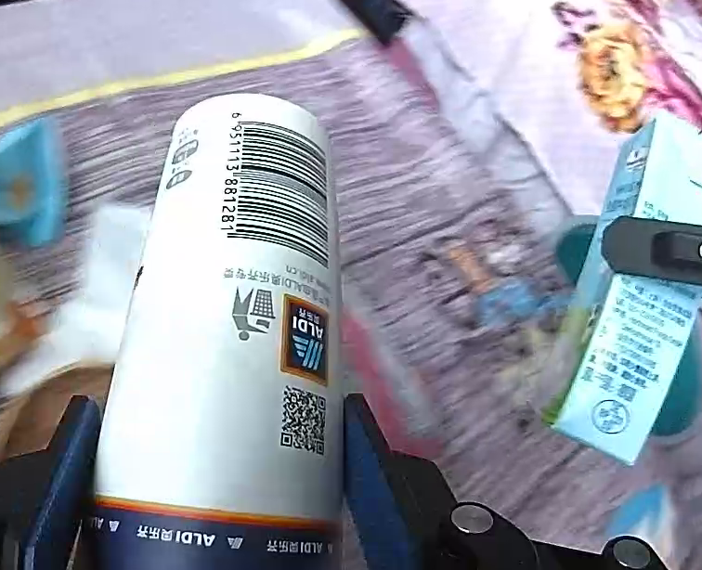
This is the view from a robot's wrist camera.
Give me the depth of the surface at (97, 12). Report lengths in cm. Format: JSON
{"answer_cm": 36.7}
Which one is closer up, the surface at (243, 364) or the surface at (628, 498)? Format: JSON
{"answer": "surface at (243, 364)"}
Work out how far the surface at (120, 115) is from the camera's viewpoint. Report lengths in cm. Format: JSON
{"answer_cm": 31.5}
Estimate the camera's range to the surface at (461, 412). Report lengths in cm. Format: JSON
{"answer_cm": 29.6}
